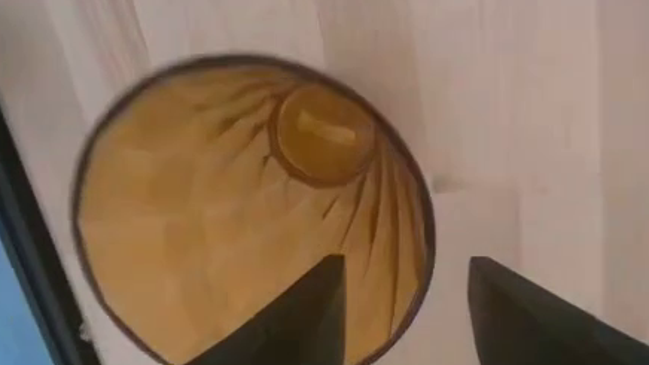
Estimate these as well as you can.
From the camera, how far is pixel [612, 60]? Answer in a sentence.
The picture puts pixel [612, 60] at a depth of 24.2 cm.

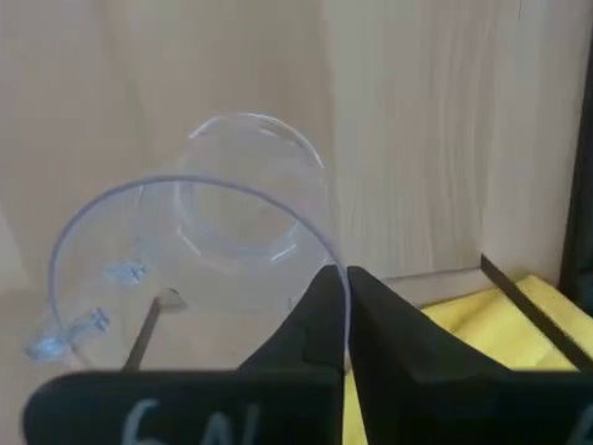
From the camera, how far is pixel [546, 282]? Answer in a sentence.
The picture puts pixel [546, 282] at a depth of 31.6 cm.

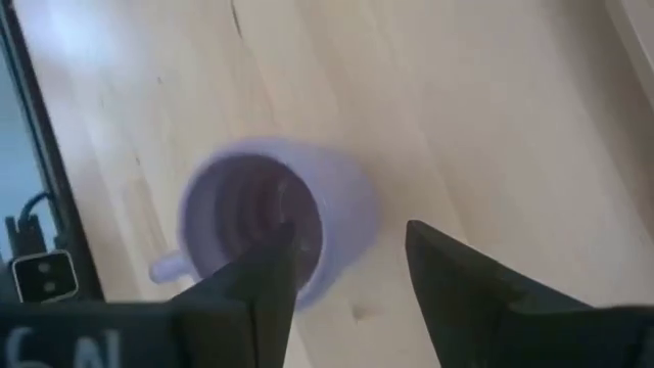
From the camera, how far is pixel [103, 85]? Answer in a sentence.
The picture puts pixel [103, 85] at a depth of 31.6 cm.

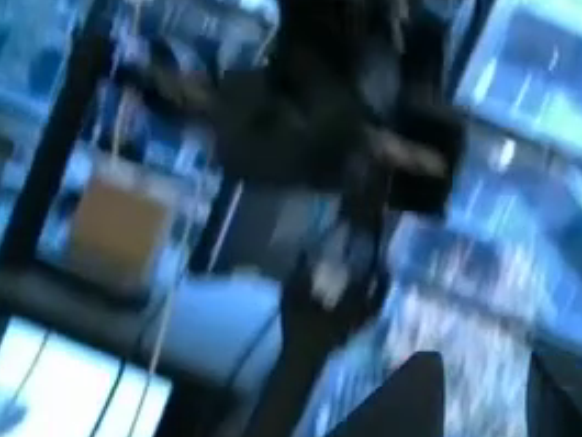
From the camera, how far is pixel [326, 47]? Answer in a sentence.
The picture puts pixel [326, 47] at a depth of 36.5 cm.

